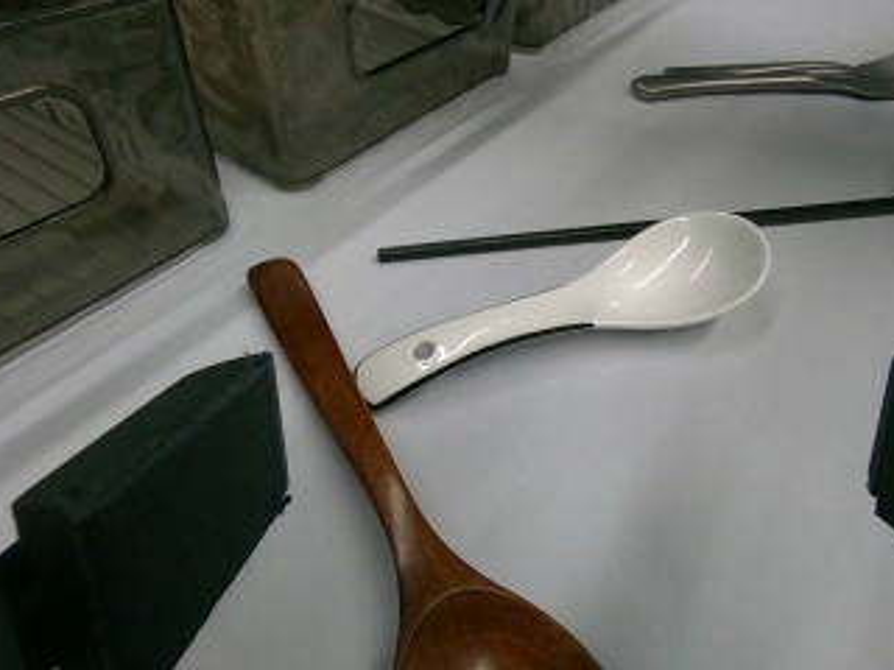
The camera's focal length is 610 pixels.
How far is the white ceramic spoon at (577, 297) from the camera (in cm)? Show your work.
True size ≈ 12.5 cm
Edge pixels: (379, 349), (769, 249)
Apparent size = √((769 - 379)² + (349 - 249)²) = 403 px
Distance = focal length × true size / apparent size = 610 × 12.5 / 403 = 18.9 cm
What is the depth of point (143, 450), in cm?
6.0
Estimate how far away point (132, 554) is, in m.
0.06
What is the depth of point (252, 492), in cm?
7.7
